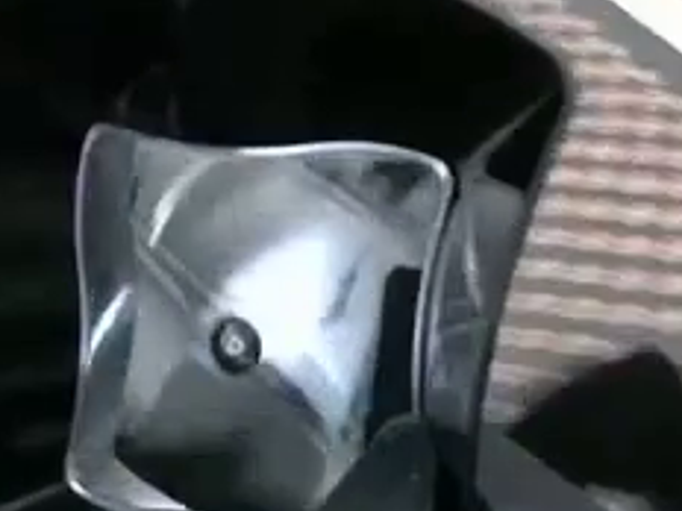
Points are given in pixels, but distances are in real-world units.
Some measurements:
### Can you measure the spot at pixel (380,389) to the spot at pixel (263,271)? No need to be exact.
24 millimeters

### How far off is the spot at pixel (263,271) from whoever took this picture? No need to be exact.
133 millimeters

### Camera-to-spot at pixel (116,377) range? No need to be exact.
143 millimeters

### Length of the straight line joining the spot at pixel (304,195) and the spot at pixel (224,268)? No need to be exact.
16 millimeters

### Between the spot at pixel (304,224) and the spot at pixel (551,342), what's the distance? No need to be exact.
126 millimeters

### How far does the camera sit from the spot at pixel (380,389)? No need to be exact.
124 millimeters

